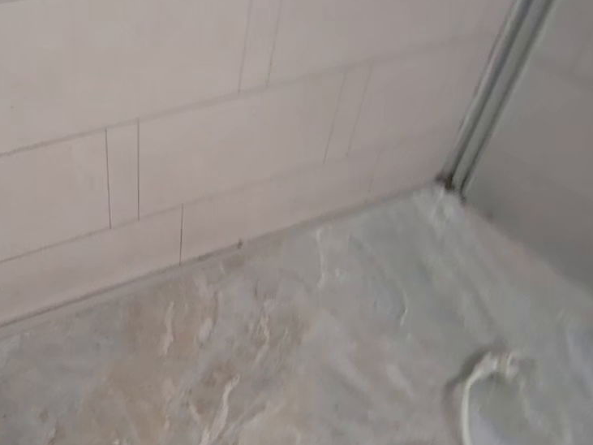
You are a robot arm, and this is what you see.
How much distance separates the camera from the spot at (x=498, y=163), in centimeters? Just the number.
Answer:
92.9
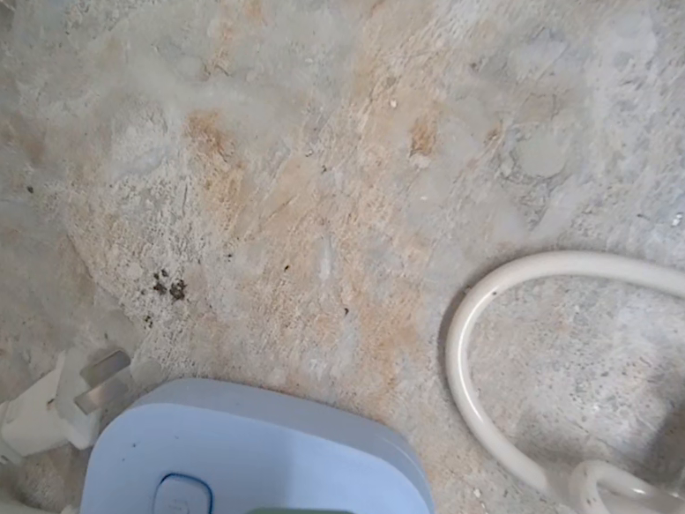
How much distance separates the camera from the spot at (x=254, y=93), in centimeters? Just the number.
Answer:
17.6
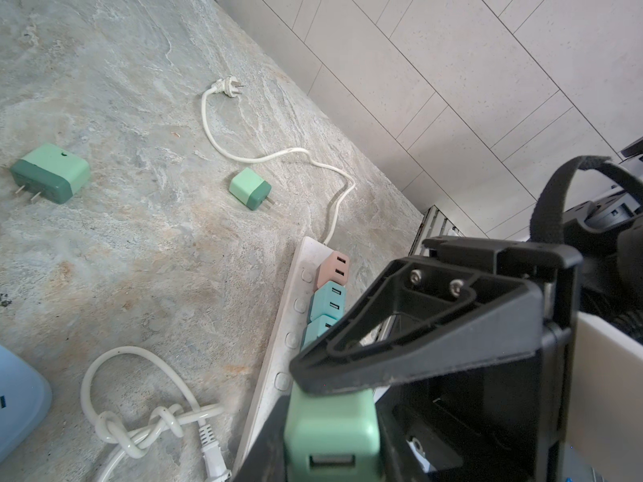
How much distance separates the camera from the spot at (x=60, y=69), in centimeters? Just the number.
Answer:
36.1
